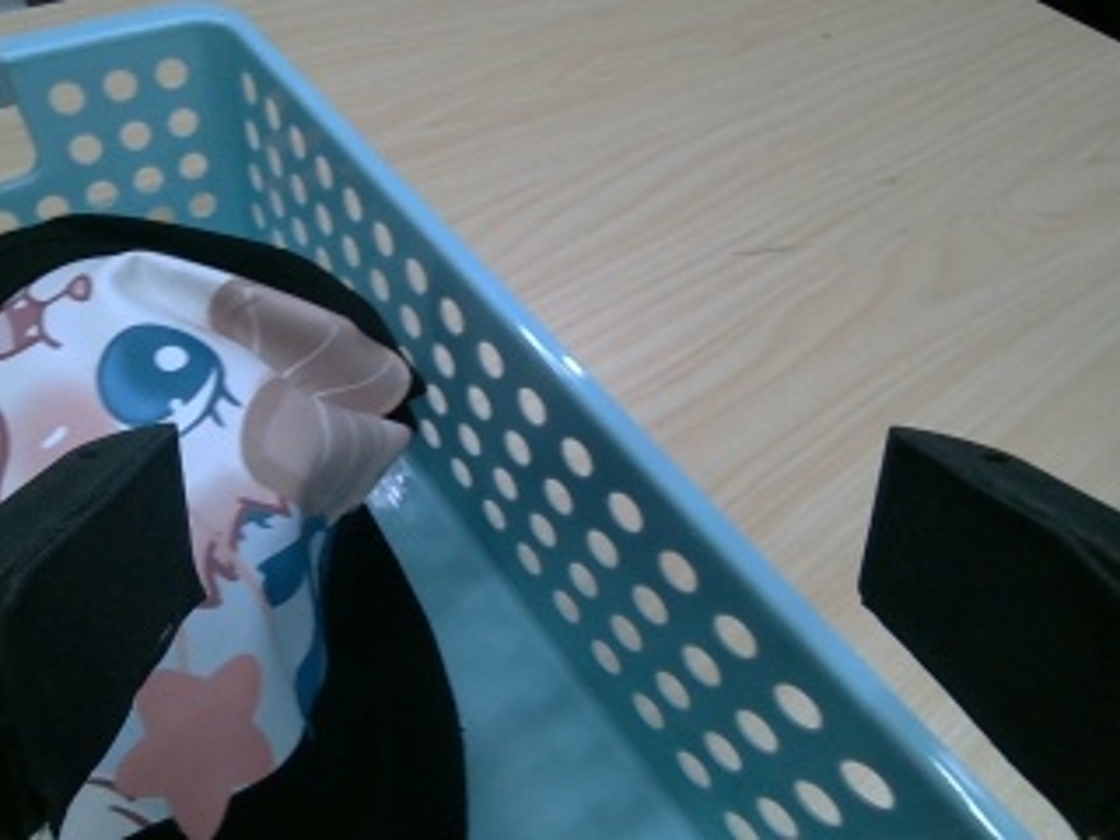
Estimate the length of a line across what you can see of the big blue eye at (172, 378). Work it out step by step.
Real span: about 2.2 cm
Edges: (99, 370), (224, 385)
Span in pixels = sqrt((224 - 99)^2 + (385 - 370)^2) = 126 px
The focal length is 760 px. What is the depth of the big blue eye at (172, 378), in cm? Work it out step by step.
Depth = focal length * real span / span in pixels = 760 * 2.2 / 126 = 13.3 cm
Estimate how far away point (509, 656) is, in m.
0.200
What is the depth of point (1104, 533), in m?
0.067
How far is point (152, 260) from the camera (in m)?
0.148
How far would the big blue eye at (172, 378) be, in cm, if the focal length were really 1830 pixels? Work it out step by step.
Depth = focal length * real span / span in pixels = 1830 * 2.2 / 126 = 32.0 cm
